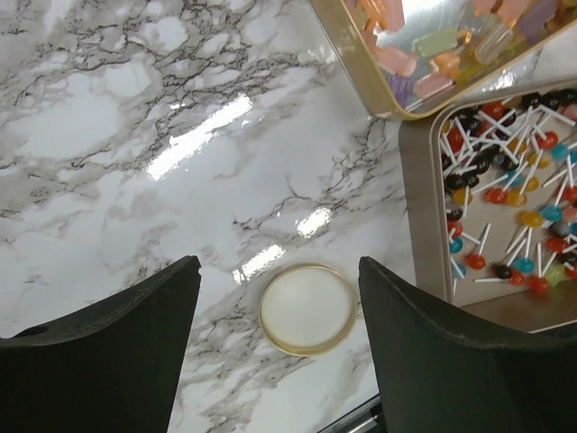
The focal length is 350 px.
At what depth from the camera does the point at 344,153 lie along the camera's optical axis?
0.924ft

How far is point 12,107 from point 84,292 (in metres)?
0.148

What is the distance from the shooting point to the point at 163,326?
0.111 metres

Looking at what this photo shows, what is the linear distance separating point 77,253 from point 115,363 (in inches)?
9.32

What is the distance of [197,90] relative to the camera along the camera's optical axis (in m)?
0.259

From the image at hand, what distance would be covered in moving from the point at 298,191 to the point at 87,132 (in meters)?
0.165

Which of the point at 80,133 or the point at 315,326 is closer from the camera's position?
the point at 80,133

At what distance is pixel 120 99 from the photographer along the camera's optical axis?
0.255m

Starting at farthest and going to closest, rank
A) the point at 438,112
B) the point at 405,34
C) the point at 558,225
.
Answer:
the point at 558,225 → the point at 405,34 → the point at 438,112

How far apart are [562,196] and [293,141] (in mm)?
238

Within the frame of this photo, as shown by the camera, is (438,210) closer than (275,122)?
Yes

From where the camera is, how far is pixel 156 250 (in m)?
0.285

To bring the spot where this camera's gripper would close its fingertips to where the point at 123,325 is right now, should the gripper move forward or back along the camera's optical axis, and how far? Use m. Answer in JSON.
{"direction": "back", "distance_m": 0.064}

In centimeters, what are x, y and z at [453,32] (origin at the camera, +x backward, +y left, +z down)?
(-25.5, -11.9, -13.7)

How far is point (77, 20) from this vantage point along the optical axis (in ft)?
0.788

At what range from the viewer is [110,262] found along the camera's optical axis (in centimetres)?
28.4

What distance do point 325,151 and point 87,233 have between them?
0.655 feet

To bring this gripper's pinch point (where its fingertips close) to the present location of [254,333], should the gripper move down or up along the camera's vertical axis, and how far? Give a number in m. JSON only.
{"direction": "down", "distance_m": 0.081}

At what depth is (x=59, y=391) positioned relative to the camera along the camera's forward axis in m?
0.062

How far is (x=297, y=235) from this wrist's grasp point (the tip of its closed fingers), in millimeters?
146

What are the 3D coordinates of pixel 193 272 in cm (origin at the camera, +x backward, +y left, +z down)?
(-14.5, 4.0, 2.1)

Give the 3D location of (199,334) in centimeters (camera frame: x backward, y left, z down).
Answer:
(-30.8, 8.0, 9.9)

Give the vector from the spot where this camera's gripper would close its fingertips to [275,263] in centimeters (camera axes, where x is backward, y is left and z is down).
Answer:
(-15.0, 0.7, 1.8)

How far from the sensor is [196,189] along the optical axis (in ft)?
0.908

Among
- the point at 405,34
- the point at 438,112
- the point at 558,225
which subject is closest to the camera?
the point at 438,112

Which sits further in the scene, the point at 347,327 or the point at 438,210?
the point at 347,327
